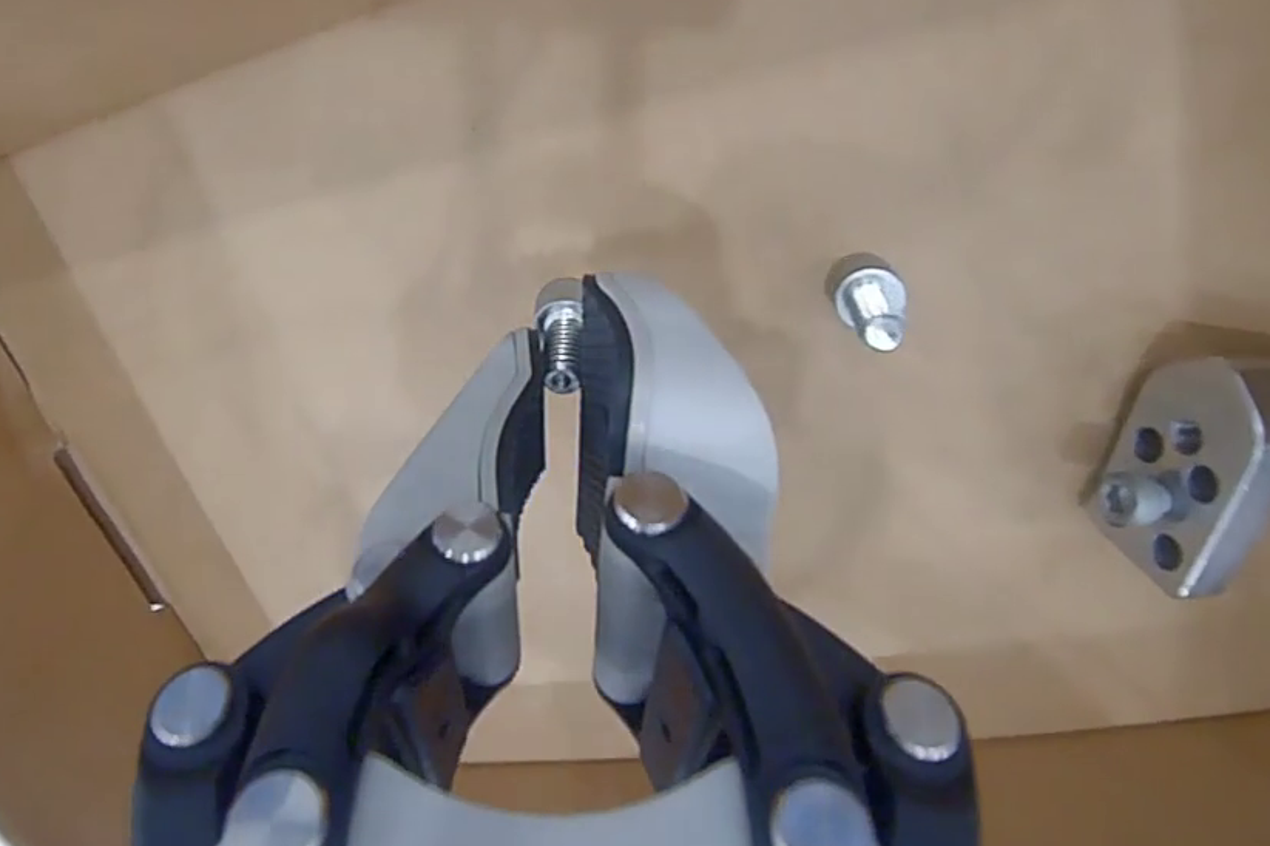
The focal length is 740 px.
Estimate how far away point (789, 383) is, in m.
0.149
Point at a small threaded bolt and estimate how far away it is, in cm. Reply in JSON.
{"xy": [560, 346], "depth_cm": 12.3}
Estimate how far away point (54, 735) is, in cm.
17.2
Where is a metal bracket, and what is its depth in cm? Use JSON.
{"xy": [1201, 459], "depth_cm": 12.5}
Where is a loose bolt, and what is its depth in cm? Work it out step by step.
Position in the image: (872, 303)
Edges: (837, 262), (903, 333)
Apparent size = sqrt((903 - 837)^2 + (333 - 262)^2) = 97 px
Actual size ≈ 1.8 cm
Distance from the camera = focal length * actual size / apparent size = 740 * 1.8 / 97 = 13.7 cm
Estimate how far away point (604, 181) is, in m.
0.139
